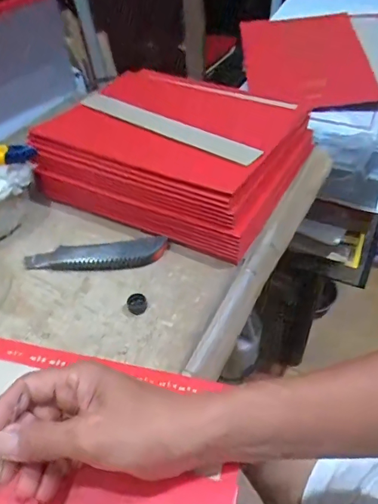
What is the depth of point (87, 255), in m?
0.480
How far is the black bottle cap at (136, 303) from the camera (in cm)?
44.5
